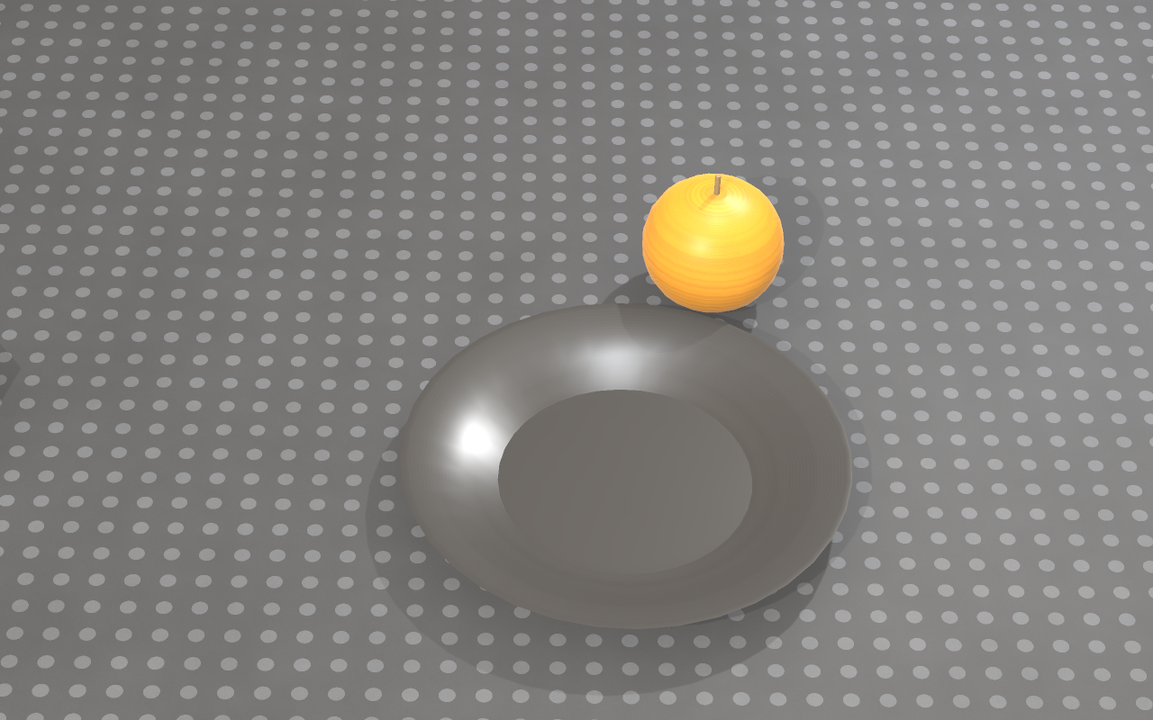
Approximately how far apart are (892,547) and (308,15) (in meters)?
0.445

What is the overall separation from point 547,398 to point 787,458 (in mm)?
108

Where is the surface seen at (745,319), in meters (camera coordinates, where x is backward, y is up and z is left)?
(-1.161, 0.018, -0.075)

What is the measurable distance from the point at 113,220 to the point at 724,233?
0.288 m

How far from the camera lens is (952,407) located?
44.24 inches

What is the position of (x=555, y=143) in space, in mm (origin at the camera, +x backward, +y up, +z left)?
(-1248, 104, 10)

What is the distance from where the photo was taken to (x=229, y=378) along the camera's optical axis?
112.7 centimetres

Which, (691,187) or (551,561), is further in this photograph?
(691,187)

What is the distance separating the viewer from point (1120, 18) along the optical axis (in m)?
1.331

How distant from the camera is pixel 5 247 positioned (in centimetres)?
118.5

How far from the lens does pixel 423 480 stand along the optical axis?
41.88 inches

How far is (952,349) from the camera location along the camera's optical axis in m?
1.150

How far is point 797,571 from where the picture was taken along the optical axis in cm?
103.0

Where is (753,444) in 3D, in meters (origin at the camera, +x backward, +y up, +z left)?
(-1.096, -0.036, -0.075)

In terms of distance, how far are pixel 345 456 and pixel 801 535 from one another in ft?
0.643

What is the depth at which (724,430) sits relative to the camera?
1.105 meters

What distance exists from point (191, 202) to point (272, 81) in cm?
9.8

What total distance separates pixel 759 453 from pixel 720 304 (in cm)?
8.0

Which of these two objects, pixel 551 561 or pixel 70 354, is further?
pixel 70 354

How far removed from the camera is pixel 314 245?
119.1cm
